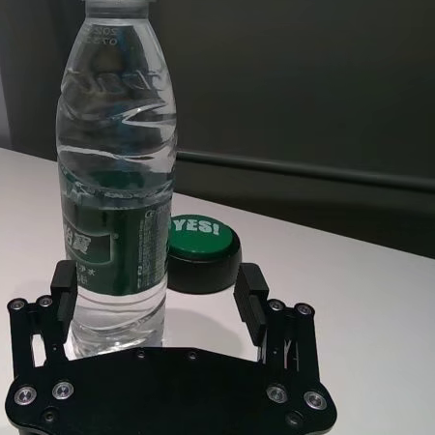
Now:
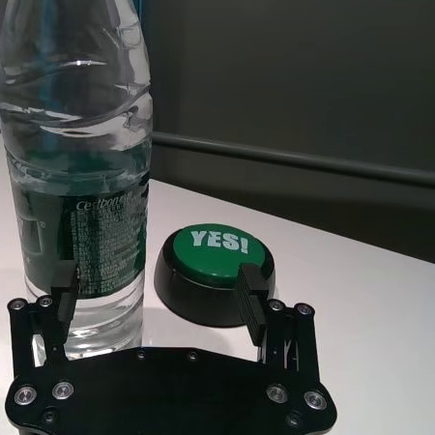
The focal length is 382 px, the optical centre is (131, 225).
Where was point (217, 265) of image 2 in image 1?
[195, 244]
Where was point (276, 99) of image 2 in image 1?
[245, 113]
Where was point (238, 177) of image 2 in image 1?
[214, 184]
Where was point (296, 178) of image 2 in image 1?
[265, 184]
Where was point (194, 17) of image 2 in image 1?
[170, 42]
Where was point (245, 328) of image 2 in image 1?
[218, 293]
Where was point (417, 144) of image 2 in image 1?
[367, 151]
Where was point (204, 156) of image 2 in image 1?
[182, 166]
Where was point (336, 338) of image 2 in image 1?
[288, 297]
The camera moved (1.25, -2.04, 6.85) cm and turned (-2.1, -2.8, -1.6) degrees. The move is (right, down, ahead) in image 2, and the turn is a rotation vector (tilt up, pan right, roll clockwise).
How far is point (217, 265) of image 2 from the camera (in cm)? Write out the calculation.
Same point in image 1: (195, 244)
Lens distortion: small
With the camera's turn undone = (195, 244) rotated by (2.1, 2.8, 1.6) degrees = (214, 232)
Shift in y = 232 − 265 = -33 px
Pixels from centre = 232 − 225 = 7 px
Depth = (focal length × move down − pixels from centre × move ahead) / shift = (382 × (-2.04) − 7 × 6.85) / (-33) = (-779.28 − 47.95) / (-33) = -827.23 / (-33) = 25.1 cm
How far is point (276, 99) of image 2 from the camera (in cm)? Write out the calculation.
Same point in image 1: (245, 113)
Lens distortion: small
With the camera's turn undone = (245, 113) rotated by (2.1, 2.8, 1.6) degrees = (270, 99)
Shift in x = 270 − 276 = -6 px, too small to triangulate
Depth by eye ≈ 77.1 cm
